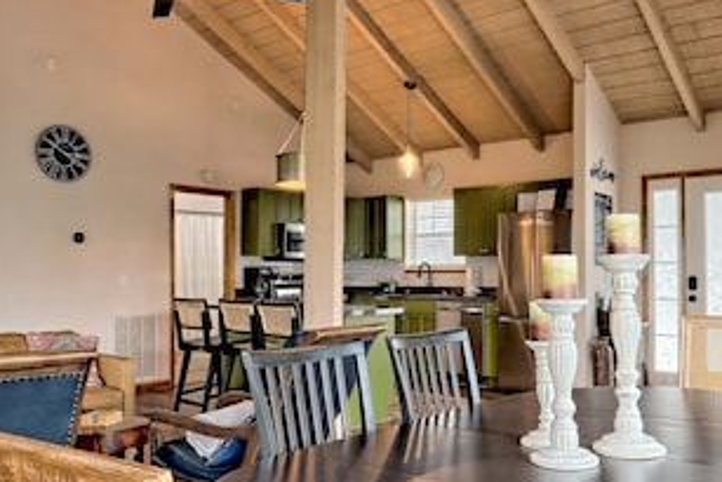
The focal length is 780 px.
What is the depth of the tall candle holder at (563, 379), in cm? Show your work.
Opposite edges: (564, 298), (564, 472)
Actual size ≈ 39.0 cm
Apparent size = 472 − 298 = 174 px
Distance from the camera = focal length × actual size / apparent size = 780 × 39.0 / 174 = 174.8 cm
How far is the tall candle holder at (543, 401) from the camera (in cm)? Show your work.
Opposite edges: (540, 340), (534, 451)
Actual size ≈ 26.6 cm
Apparent size = √((540 − 534)² + (451 − 340)²) = 111 px
Distance from the camera = focal length × actual size / apparent size = 780 × 26.6 / 111 = 186.9 cm
